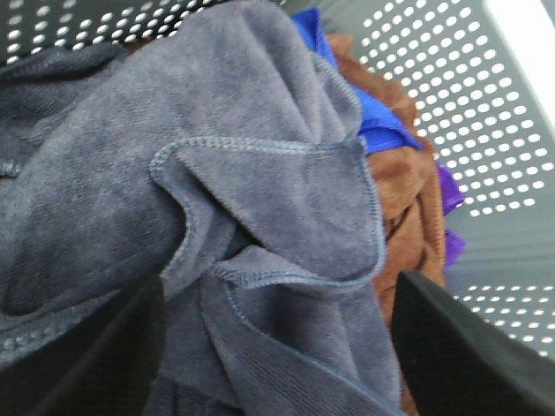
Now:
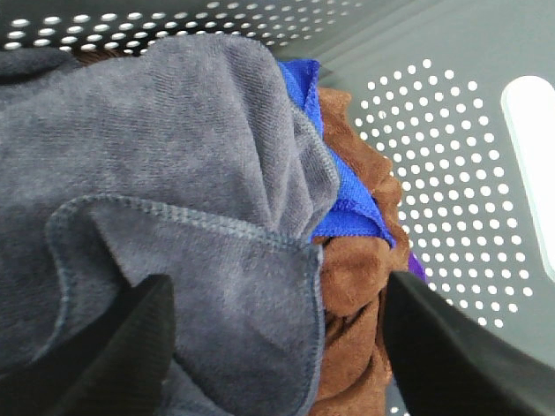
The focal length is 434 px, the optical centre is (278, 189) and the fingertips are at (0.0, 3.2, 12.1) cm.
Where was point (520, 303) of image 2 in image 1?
[544, 178]
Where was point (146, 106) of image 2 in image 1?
[192, 71]
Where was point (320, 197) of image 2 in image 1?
[348, 121]
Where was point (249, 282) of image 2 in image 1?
[311, 186]
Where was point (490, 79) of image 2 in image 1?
out of view
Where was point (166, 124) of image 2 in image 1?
[210, 84]
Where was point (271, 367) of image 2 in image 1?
[345, 247]
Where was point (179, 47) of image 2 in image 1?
[204, 19]
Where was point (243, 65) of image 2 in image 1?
[260, 22]
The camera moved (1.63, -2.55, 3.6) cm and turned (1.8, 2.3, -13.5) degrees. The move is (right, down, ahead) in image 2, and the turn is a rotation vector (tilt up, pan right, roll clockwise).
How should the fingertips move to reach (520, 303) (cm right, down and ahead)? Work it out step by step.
In image 1: (544, 178)
Lens distortion: small
With the camera's turn undone = (544, 178) rotated by (-1.8, -2.3, 13.5) degrees = (515, 251)
Shift in y = 251 - 303 = -52 px
Pixels from centre = 251 - 189 = 62 px
Depth = (focal length * move down - pixels from centre * move ahead) / shift = (434 * (-2.55) - 62 * 3.6) / (-52) = (-1106.7 - 223.2) / (-52) = -1329.9 / (-52) = 25.6 cm
Right of the camera ~ 14.1 cm
Down from the camera ~ 6.6 cm
Offset = (right, down, depth) - fingertips = (14.1, 6.6, 25.6) - (0.0, 3.2, 12.1) = (14.1, 3.4, 13.5) cm
Would the fingertips close on that exact spot? no
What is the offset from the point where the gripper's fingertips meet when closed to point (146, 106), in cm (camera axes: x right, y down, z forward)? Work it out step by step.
In image 1: (192, 71)
Lens distortion: small
With the camera's turn undone = (192, 71) rotated by (-1.8, -2.3, 13.5) degrees = (203, 66)
Shift in x = 203 - 146 = 57 px
Pixels from centre = 203 - 278 = -75 px
Depth = (focal length * move right - pixels from centre * move ahead) / shift = (434 * 1.63 - (-75) * 3.6) / 57 = (707.42 - (-270)) / 57 = 977.42 / 57 = 17.1 cm
Right of the camera = (x - centre x) * depth / focal length = (146 - 278) * 17.1 / 434 = -5.2 cm
Down from the camera = (y - centre y) * depth / focal length = (106 - 189) * 17.1 / 434 = -3.3 cm
Offset = (right, down, depth) - fingertips = (-5.2, -3.3, 17.1) - (0.0, 3.2, 12.1) = (-5.2, -6.5, 5.0) cm
Would the fingertips close on that exact spot? no
